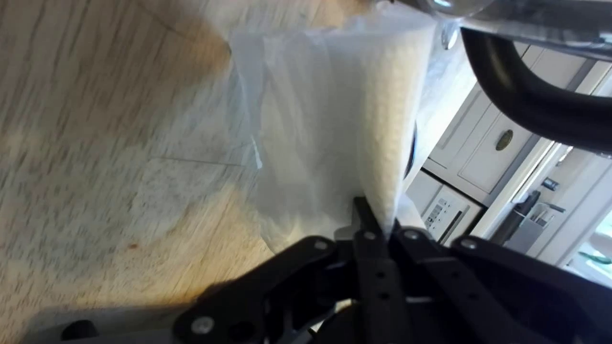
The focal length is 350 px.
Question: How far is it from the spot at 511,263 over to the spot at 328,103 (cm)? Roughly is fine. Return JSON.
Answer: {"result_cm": 9}

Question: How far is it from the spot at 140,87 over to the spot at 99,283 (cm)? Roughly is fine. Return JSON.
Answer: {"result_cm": 12}

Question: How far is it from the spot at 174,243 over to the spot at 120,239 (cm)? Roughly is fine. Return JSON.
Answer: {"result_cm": 4}

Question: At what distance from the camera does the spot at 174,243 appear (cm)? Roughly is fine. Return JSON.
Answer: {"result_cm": 23}

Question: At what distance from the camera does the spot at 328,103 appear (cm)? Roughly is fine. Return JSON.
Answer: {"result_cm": 15}

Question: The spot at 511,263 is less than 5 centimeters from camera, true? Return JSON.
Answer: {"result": false}

